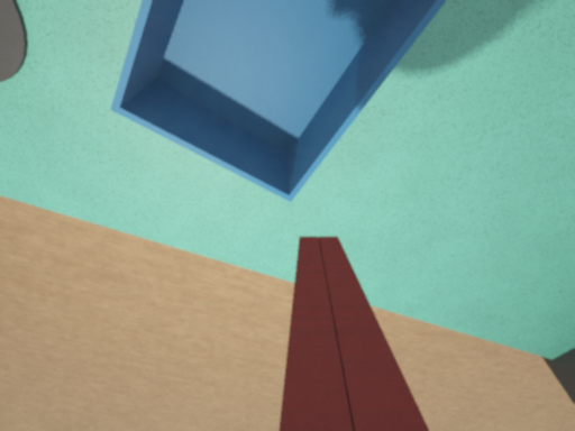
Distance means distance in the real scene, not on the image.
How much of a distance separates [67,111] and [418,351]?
8.378 ft

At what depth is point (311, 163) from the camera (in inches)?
8.52

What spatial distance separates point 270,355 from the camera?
2.28m

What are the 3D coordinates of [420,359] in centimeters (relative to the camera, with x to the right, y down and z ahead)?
(100.1, 108.5, 234.3)

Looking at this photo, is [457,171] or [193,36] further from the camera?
[457,171]

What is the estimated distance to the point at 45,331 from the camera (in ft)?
6.76

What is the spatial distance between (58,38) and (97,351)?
256.8cm

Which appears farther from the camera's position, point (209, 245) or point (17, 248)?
point (17, 248)

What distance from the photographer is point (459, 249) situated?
0.36 meters

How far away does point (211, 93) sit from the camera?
25.1 cm

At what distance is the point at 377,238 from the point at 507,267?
17.6cm

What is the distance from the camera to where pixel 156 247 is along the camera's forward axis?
1616 millimetres

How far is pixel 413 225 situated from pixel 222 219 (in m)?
0.21

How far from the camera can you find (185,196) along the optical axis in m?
0.32

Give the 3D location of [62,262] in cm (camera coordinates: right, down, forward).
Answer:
(-120.9, 25.0, 167.2)

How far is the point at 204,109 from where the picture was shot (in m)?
0.25

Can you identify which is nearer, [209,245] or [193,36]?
[193,36]
